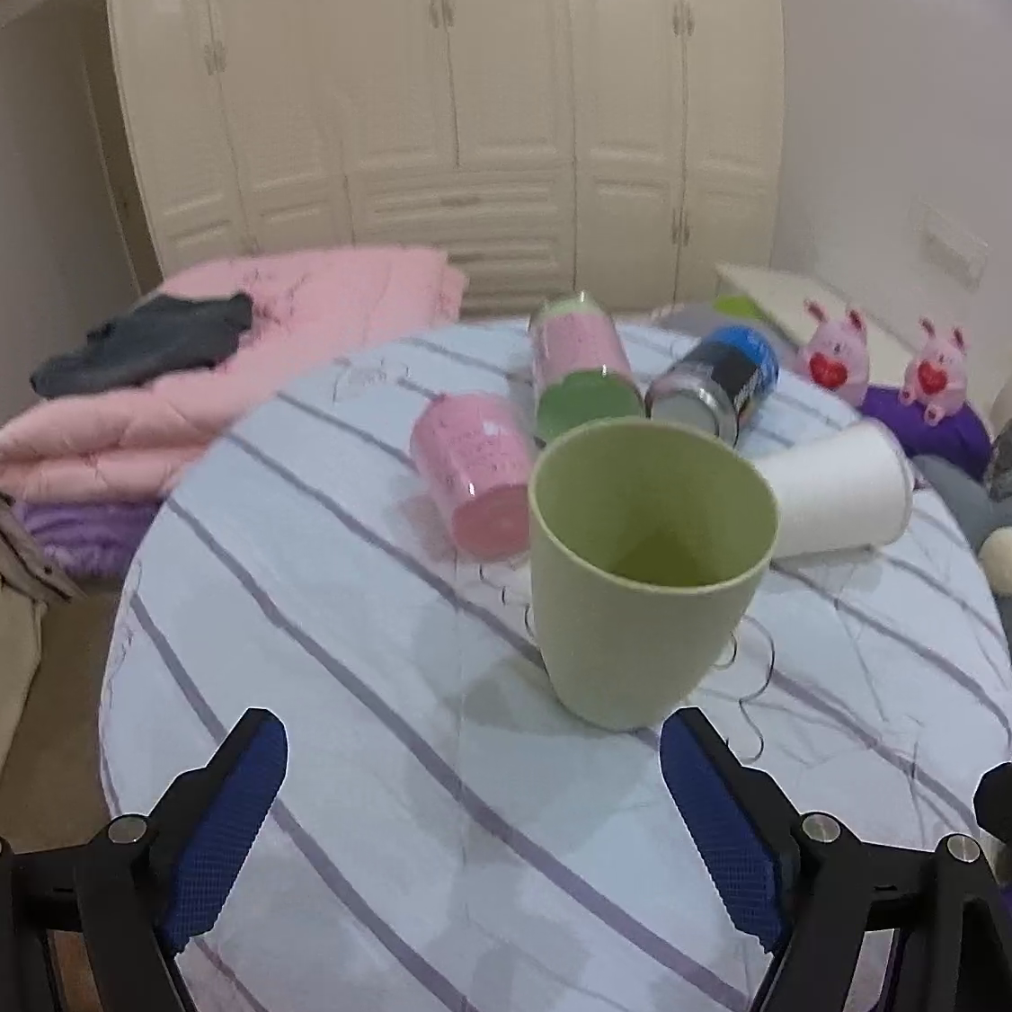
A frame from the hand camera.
Prompt: How long is the pink cup at pixel <469, 447>, measured along its longest visible side? A rough figure will do. Say it as you would aloud.
Response: eighty-nine millimetres

Prompt: I'd like to know the width of the pink cup at pixel <469, 447>. A rough figure will do. Say it as you would aloud.
Response: fifty-three millimetres

Prompt: how far apart the pink cup at pixel <469, 447> and the pale green cup at pixel <653, 524>
A rough figure will do. Say it as you would aloud.
Response: ninety-nine millimetres

Prompt: how far away is the pink cup at pixel <469, 447> from the camera in this shot
A rough figure will do. Say it as you would aloud.
Response: two hundred sixty-two millimetres

